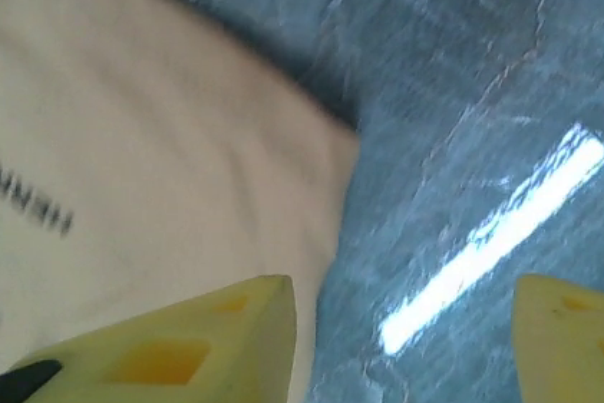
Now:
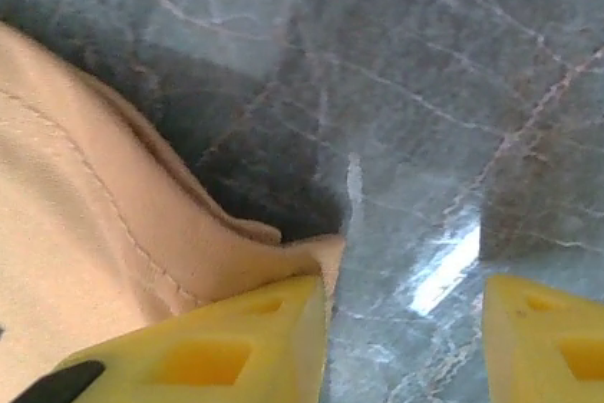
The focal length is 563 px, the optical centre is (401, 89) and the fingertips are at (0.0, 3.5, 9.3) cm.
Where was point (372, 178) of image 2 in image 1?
[374, 136]
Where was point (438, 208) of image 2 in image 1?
[418, 160]
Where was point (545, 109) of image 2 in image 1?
[492, 91]
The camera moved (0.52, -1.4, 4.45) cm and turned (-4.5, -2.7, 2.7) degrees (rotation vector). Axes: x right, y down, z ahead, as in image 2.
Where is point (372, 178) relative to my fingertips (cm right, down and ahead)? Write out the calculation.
In image 1: (374, 136)
Lens distortion: small
With the camera's turn undone = (374, 136) rotated by (4.5, 2.7, -2.7) degrees = (402, 92)
Parallax in y = 92 - 178 = -86 px
Pixels from centre = 92 - 89 = 3 px
Depth = (focal length * move down - pixels from centre * move ahead) / parallax = (563 * (-1.4) - 3 * 4.45) / (-86) = (-788.2 - 13.35) / (-86) = -801.55 / (-86) = 9.3 cm
Right of the camera = (x - centre x) * depth / focal length = (372 - 401) * 9.3 / 563 = -0.5 cm
Down from the camera = (y - centre y) * depth / focal length = (178 - 89) * 9.3 / 563 = 1.5 cm
From the fingertips = (right, down, depth) - fingertips = (-0.5, 1.5, 9.3) - (0.0, 3.5, 9.3) = (-0.5, -2.0, 0.0) cm
Would closing now pinch that exact spot? no
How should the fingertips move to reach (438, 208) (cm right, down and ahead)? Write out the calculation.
In image 1: (418, 160)
Lens distortion: small
With the camera's turn undone = (418, 160) rotated by (4.5, 2.7, -2.7) degrees = (447, 114)
Parallax in y = 114 - 208 = -94 px
Pixels from centre = 114 - 89 = 25 px
Depth = (focal length * move down - pixels from centre * move ahead) / parallax = (563 * (-1.4) - 25 * 4.45) / (-94) = (-788.2 - 111.25) / (-94) = -899.45 / (-94) = 9.6 cm
Right of the camera = (x - centre x) * depth / focal length = (438 - 401) * 9.6 / 563 = 0.6 cm
Down from the camera = (y - centre y) * depth / focal length = (208 - 89) * 9.6 / 563 = 2.0 cm
From the fingertips = (right, down, depth) - fingertips = (0.6, 2.0, 9.6) - (0.0, 3.5, 9.3) = (0.6, -1.5, 0.3) cm
Would closing now pinch that exact spot? maybe
